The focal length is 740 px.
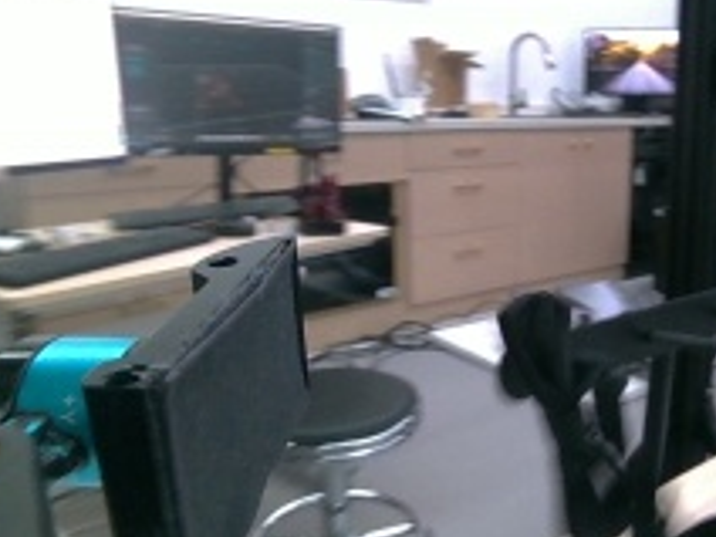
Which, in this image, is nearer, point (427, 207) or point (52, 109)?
point (52, 109)

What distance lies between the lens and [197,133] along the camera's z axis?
178.5 cm

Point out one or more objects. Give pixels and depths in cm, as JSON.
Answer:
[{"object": "strap", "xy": [562, 383], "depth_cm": 39.0}]

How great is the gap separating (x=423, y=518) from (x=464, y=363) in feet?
3.159

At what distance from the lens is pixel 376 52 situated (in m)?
3.333

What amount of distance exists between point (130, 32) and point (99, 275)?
63.7 cm

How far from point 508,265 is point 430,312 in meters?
0.430

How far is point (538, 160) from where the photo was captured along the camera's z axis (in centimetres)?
313.7

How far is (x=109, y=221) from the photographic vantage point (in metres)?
1.788

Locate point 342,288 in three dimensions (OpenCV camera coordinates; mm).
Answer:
(-45, 77, 2914)

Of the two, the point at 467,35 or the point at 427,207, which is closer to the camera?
the point at 427,207

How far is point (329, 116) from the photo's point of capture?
1913mm

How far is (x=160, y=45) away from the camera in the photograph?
1722 millimetres

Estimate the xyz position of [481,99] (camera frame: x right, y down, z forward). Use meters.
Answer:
(0.611, -0.835, 3.560)

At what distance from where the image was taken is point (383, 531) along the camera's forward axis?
156.5cm

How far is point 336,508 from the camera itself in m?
1.365

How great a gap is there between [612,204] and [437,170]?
39.52 inches

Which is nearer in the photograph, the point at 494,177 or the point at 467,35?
the point at 494,177
